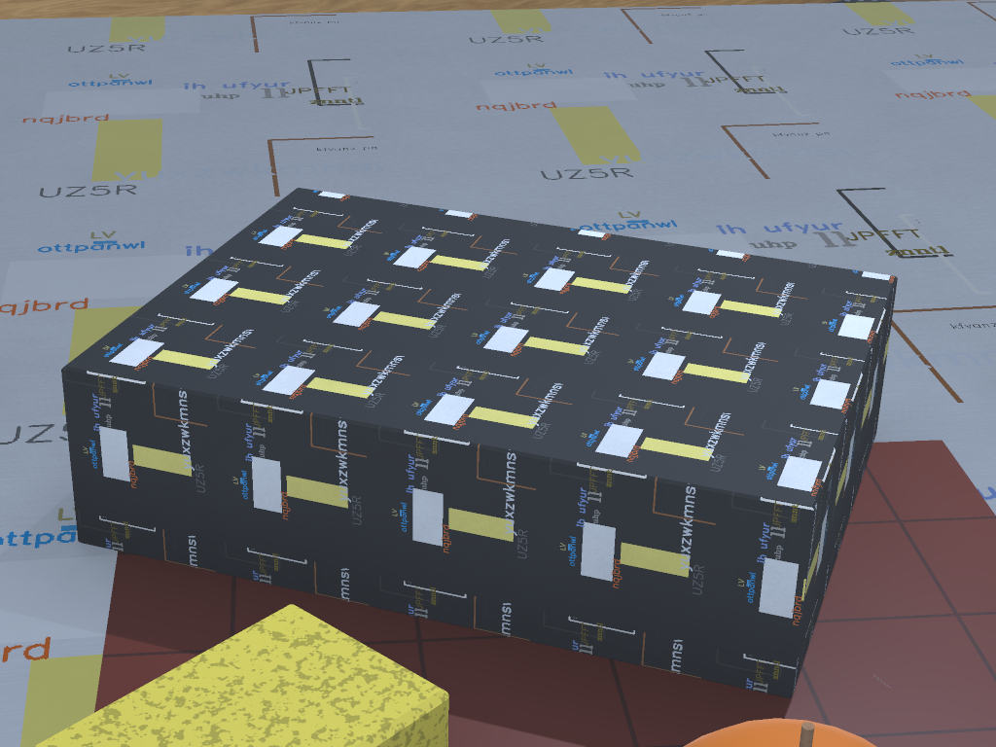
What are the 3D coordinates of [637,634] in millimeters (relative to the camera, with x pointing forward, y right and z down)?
(490, 39, 73)

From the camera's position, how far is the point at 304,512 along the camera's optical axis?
1.677 feet

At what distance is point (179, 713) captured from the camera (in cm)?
41.4

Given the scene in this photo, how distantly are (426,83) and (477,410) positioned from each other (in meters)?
0.520

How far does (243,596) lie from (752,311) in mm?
186

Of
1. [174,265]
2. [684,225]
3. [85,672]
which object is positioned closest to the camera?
[85,672]

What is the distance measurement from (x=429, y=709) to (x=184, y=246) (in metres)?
0.390

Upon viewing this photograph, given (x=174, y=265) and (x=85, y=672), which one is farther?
(x=174, y=265)

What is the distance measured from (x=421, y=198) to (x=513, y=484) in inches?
14.22

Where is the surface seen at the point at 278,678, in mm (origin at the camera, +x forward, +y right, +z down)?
(427, -54, 75)

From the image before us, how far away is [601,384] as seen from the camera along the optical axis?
516 millimetres

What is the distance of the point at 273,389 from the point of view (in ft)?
1.668

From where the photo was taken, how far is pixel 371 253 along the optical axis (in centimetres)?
60.2

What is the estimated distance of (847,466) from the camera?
53.0 centimetres

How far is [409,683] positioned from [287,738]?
0.035 m

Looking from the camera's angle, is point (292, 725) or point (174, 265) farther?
point (174, 265)

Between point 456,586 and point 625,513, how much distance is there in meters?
0.060

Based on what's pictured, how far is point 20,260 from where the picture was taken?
74.7cm

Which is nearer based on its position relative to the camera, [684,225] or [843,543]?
[843,543]

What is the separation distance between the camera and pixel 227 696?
1.379 feet

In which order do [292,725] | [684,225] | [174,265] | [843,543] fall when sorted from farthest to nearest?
[684,225] > [174,265] > [843,543] > [292,725]

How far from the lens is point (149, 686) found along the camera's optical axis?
1.389 feet

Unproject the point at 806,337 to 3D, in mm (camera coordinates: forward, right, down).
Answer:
(549, 97, -11)
